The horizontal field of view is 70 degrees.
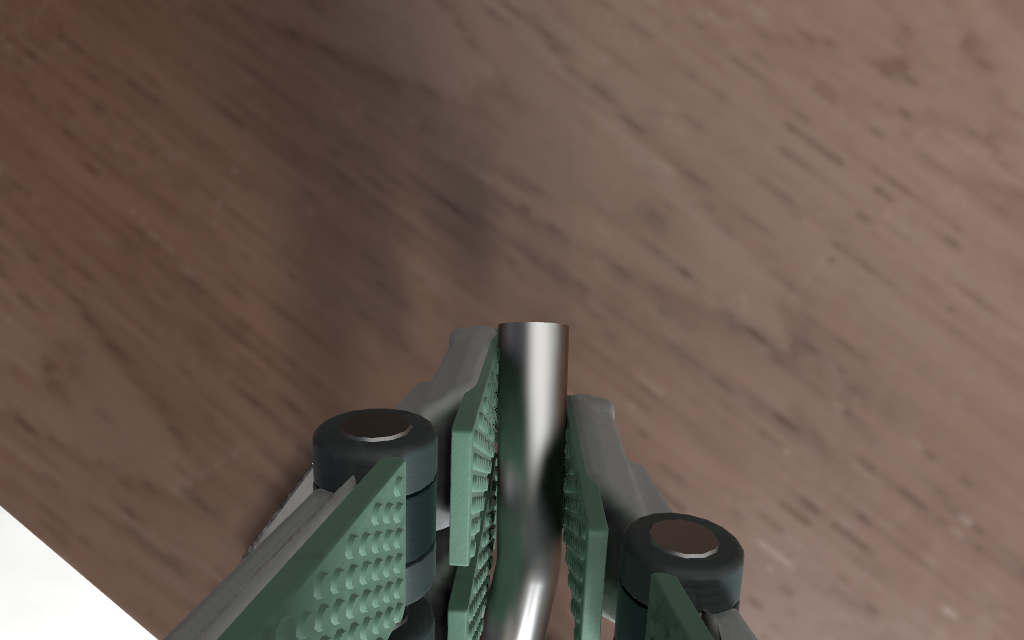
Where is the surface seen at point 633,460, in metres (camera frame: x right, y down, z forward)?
(0.037, 0.043, 0.224)

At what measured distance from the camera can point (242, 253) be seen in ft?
0.775

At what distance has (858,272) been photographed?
217 millimetres

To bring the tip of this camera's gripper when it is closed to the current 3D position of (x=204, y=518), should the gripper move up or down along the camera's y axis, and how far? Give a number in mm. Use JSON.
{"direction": "down", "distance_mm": 28}

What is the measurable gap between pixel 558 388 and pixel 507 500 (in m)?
0.028

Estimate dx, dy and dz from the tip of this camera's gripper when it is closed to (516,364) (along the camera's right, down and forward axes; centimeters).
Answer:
(-0.3, -2.7, -0.5)

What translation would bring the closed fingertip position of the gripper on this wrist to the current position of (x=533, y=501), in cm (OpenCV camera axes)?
(0.1, 0.4, -0.9)

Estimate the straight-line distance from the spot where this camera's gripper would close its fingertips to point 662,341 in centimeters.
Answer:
7.3

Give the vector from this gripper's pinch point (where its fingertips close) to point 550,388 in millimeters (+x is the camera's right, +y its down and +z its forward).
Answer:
(5, -21, -6)

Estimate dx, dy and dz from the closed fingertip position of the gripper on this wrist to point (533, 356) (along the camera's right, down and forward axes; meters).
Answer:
(0.001, -0.029, -0.006)

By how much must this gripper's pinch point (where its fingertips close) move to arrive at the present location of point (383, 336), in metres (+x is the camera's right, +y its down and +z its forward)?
(-0.045, -0.032, 0.060)

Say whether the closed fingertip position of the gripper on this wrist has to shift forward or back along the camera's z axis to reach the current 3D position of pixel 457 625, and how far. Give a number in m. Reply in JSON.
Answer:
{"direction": "back", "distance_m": 0.042}

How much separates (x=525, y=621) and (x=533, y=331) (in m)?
0.065

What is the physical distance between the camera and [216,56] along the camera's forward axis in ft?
0.776

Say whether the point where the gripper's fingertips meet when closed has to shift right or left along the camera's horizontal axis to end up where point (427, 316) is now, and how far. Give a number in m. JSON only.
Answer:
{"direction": "left", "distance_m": 0.031}

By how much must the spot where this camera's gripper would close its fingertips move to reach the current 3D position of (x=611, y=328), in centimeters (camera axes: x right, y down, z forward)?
(2.7, -3.4, 5.2)

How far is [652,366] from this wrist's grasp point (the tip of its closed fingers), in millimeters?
68

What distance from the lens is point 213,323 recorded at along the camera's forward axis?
23.7 cm

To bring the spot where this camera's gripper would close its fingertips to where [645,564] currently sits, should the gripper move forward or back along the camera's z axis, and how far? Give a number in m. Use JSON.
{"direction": "back", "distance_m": 0.058}
